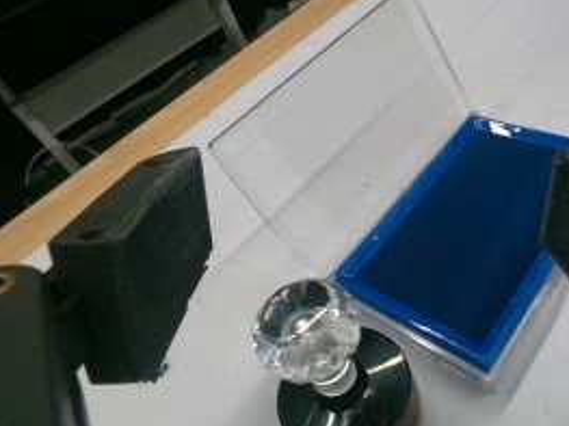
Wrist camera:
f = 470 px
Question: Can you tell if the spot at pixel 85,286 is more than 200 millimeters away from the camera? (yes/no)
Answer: no

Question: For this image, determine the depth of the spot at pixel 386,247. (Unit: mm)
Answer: The spot at pixel 386,247 sits 224 millimeters from the camera.

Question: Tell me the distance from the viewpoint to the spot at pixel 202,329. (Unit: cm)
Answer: Seen from the camera, the spot at pixel 202,329 lies at a depth of 25.2 centimeters.

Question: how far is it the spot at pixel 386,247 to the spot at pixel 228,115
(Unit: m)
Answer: Straight-line distance, the spot at pixel 386,247 to the spot at pixel 228,115: 0.219 meters.

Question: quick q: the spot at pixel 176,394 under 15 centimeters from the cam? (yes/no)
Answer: no

